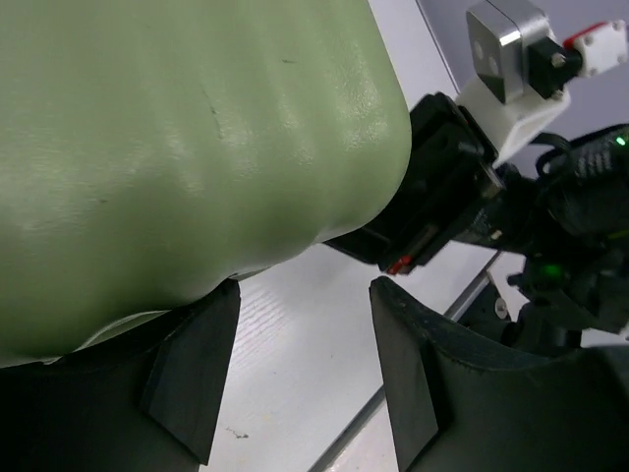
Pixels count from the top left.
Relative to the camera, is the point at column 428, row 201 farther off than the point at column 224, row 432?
no
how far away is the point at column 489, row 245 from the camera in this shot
26.3 cm
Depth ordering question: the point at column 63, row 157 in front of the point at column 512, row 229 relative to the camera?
yes
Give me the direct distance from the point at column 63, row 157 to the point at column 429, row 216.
19.2 cm
